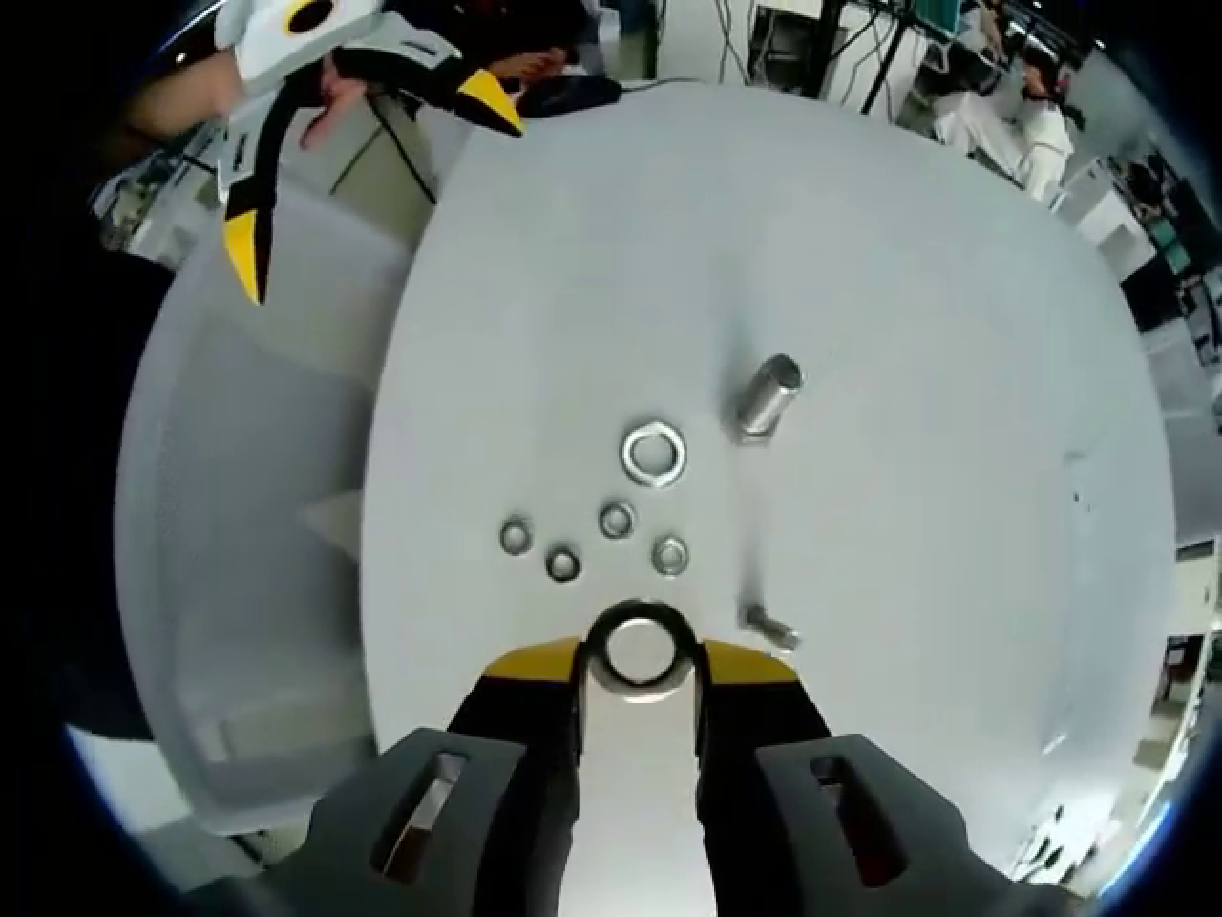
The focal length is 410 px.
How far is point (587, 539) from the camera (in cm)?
21.0
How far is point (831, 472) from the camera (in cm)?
21.1
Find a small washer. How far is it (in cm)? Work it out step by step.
Pixel: (652, 430)
Edge pixels: (639, 426), (668, 484)
Span in pixels = √((668 − 639)² + (484 − 426)²) = 65 px
Actual span ≈ 3.5 cm
Depth = focal length × actual span ÷ span in pixels = 410 × 3.5 ÷ 65 = 22.1 cm
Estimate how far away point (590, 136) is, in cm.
27.8
